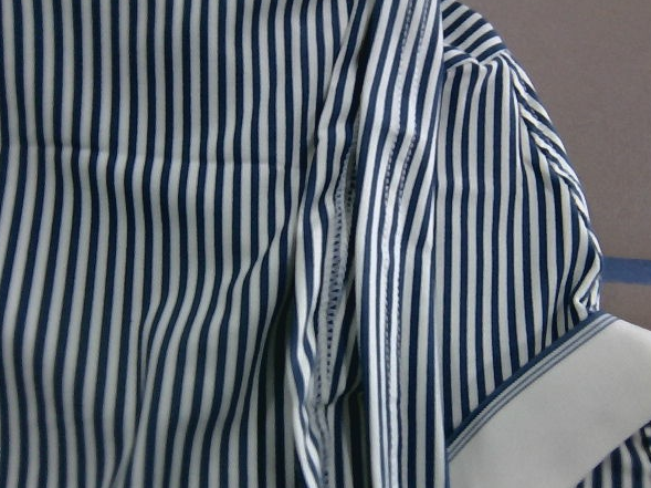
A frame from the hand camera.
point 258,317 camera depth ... 7 in
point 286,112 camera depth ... 7 in
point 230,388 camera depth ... 6 in
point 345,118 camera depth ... 7 in
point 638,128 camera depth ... 8 in
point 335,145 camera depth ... 7 in
